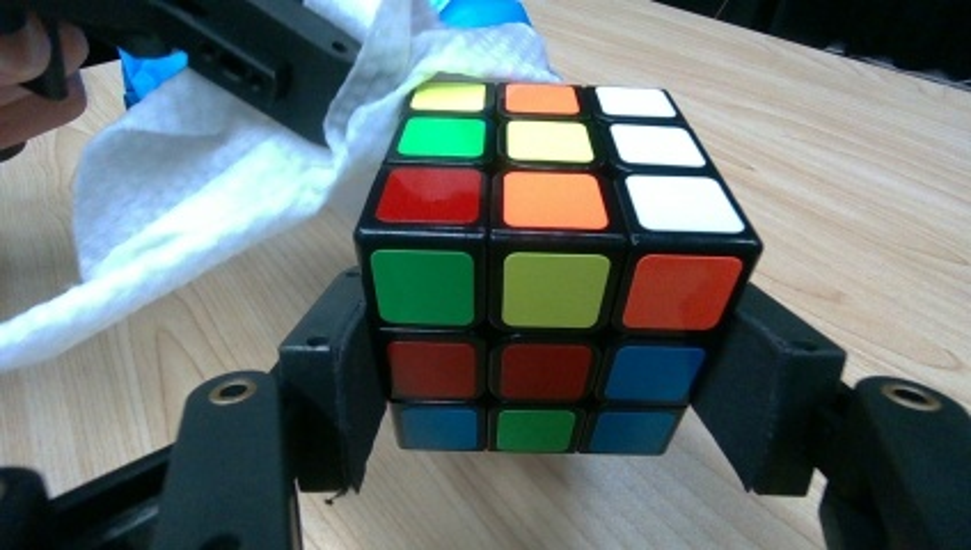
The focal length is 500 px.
Operator: A curtain drawn across the picture starting from the left side would cover which first, the white tissue or the coloured puzzle cube seen at (557,239)?
Robot: The white tissue
Operator: In which direction, leftward or rightward from the camera, would a sideways sweep of the coloured puzzle cube seen at (557,239) bring it into contact with the white tissue?
Robot: Leftward
Operator: Suppose a depth sensor read the white tissue as exactly as far away as the coloured puzzle cube seen at (557,239), and the reading for the coloured puzzle cube seen at (557,239) was accurate. Was the reading for the white tissue too high or too low?
Robot: Too low
Operator: Were the two exactly the same model, which would appear bigger in this gripper's view, the white tissue or the coloured puzzle cube seen at (557,239)?
Robot: The coloured puzzle cube
